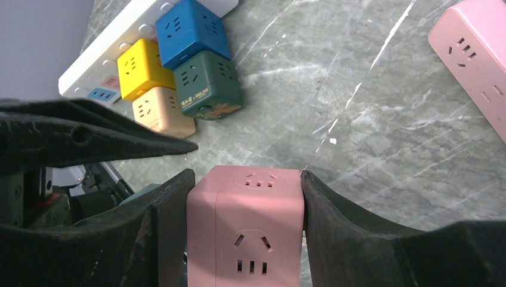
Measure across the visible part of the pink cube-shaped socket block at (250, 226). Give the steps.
Real size ~ 5.6 cm
Edges: (187, 226), (302, 226)
Apparent size = 302 - 187 = 115 px
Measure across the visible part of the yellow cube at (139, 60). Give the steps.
Real size ~ 6.2 cm
Edges: (135, 43), (148, 89)
Apparent size = sqrt((148 - 135)**2 + (89 - 43)**2) = 48 px
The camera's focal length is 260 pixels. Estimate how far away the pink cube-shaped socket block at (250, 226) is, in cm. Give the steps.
Distance from the camera = focal length * real size / apparent size = 260 * 5.6 / 115 = 12.7 cm
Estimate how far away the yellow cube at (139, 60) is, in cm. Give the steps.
Distance from the camera = focal length * real size / apparent size = 260 * 6.2 / 48 = 33.6 cm
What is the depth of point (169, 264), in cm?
10.3
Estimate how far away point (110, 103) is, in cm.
44.6
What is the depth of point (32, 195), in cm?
15.6
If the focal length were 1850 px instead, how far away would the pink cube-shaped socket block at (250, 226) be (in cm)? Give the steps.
Distance from the camera = focal length * real size / apparent size = 1850 * 5.6 / 115 = 90.1 cm
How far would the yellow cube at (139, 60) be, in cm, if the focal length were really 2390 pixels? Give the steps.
Distance from the camera = focal length * real size / apparent size = 2390 * 6.2 / 48 = 308.7 cm
